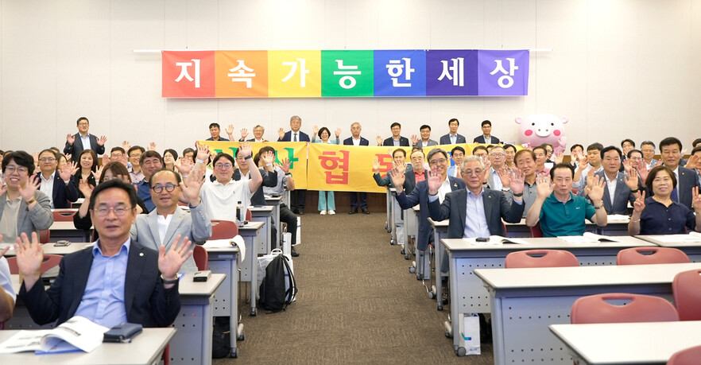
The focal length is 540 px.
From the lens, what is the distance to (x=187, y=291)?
255 centimetres

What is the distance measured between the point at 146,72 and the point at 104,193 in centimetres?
921

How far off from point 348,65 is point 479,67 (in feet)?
8.42

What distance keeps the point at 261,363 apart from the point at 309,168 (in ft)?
21.0

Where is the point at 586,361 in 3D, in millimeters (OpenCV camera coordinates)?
(751, 570, 1736)

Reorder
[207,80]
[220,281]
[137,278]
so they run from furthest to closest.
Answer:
1. [207,80]
2. [220,281]
3. [137,278]

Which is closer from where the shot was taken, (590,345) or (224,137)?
(590,345)

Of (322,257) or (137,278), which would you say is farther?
(322,257)

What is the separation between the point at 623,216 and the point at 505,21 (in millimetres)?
6927

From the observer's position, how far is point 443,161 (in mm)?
5227

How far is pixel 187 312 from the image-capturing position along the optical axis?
2.67 meters

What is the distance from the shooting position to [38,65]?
10.7 metres

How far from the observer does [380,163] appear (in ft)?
31.5

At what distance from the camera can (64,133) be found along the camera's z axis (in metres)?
10.8

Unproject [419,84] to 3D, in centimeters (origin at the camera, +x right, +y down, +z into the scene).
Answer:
(135, -192, 1069)

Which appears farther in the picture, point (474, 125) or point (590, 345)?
point (474, 125)

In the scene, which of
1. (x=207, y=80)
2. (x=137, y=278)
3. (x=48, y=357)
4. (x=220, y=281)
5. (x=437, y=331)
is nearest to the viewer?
(x=48, y=357)

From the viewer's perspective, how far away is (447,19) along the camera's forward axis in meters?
11.0

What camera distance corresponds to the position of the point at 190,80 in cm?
1060

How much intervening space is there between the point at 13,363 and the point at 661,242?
3.63 meters

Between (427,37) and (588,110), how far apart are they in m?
3.59

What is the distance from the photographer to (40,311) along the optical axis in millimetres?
2148

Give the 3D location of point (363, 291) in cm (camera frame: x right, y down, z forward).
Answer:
(12, 103, 513)
